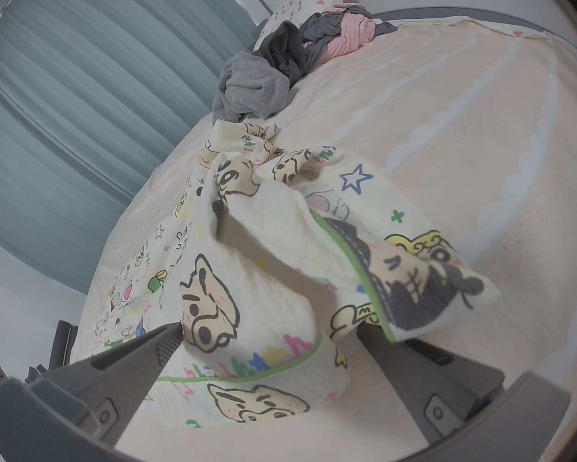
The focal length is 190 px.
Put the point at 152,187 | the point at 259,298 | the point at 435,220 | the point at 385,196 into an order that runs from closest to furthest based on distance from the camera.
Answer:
the point at 259,298, the point at 435,220, the point at 385,196, the point at 152,187

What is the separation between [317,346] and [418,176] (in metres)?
0.119

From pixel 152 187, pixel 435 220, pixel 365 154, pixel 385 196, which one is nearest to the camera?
pixel 435 220

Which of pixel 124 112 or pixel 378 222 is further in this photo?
pixel 124 112

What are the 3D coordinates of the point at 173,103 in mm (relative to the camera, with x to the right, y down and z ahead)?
(-804, -926, 1024)

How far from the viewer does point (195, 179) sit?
225mm

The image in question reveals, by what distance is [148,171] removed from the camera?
1.194 meters

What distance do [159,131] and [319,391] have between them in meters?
1.618

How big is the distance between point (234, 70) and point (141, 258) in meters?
0.425

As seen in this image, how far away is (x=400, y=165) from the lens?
0.398 ft

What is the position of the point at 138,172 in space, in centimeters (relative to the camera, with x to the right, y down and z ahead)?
(-118.2, -47.2, 116.0)

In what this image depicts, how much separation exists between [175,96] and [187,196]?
4.419ft

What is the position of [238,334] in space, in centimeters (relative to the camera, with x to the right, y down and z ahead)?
(-1.9, 4.2, 6.7)

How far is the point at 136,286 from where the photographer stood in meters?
0.259

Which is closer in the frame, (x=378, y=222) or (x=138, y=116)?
(x=378, y=222)

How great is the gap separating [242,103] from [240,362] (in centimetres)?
37.5

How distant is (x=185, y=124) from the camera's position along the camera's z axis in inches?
45.17

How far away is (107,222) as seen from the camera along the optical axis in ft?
3.961

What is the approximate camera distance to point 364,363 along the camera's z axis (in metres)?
0.082

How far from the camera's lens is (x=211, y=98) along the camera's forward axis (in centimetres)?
113.0

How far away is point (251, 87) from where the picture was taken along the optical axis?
0.276m

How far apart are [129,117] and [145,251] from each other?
136.2cm
